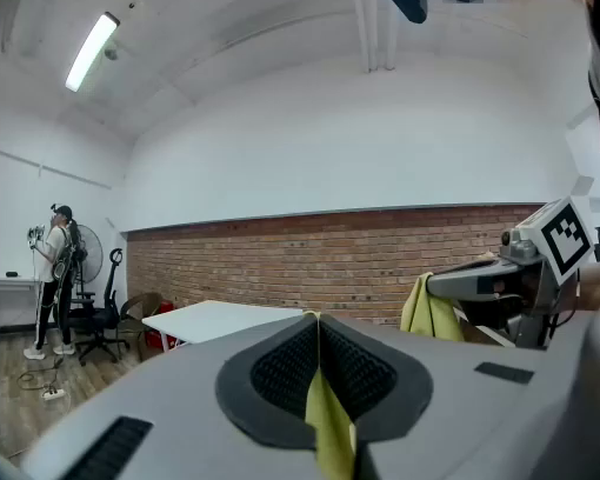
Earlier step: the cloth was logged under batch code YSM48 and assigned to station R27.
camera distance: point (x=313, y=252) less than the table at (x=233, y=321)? nope
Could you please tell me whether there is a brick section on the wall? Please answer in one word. Yes
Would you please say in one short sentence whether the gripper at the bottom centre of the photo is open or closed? The gripper is closed on a piece of yellow-green fabric.
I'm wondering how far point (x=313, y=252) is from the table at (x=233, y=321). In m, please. 0.76
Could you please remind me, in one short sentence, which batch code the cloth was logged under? The cloth was logged under batch code YSM48.
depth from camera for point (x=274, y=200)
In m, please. 1.39
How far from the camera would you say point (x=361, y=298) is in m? 1.27
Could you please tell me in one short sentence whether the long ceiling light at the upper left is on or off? The ceiling light is on.
